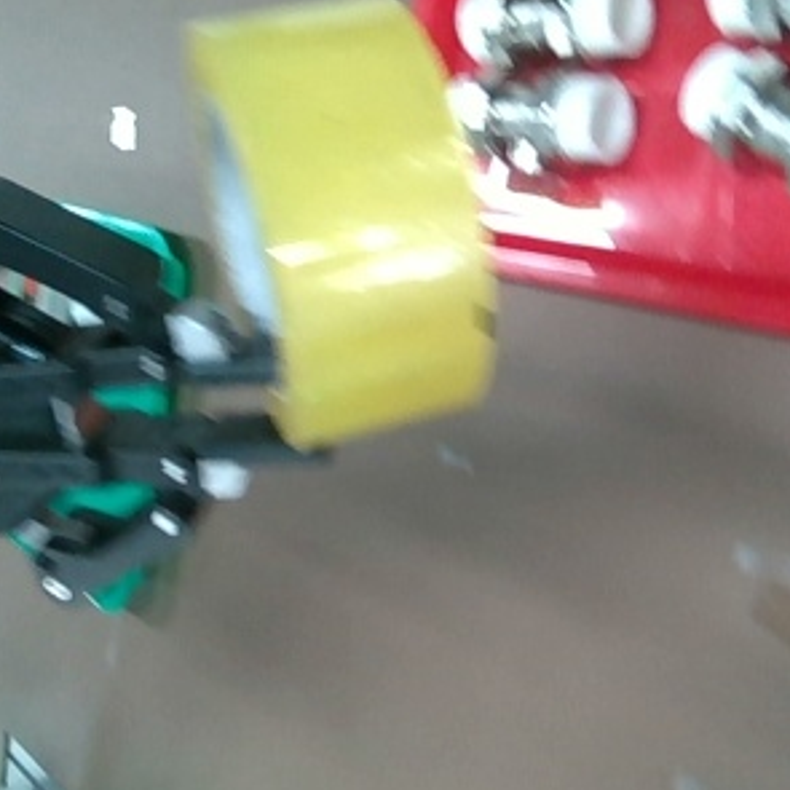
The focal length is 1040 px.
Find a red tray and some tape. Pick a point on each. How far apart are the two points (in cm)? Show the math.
Red tray: at (686, 231), depth: about 52.7 cm
Tape: at (346, 218), depth: about 22.9 cm
Offset in the image plane: about 16.6 cm
Depth offset = 52.7 - 22.9 = 29.8 cm
Total distance = sqrt(offset in the image plane^2 + depth offset^2) = sqrt(16.6^2 + 29.8^2) = 34.1 cm
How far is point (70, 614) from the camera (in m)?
1.015
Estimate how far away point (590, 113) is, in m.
0.520
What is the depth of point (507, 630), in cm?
62.9
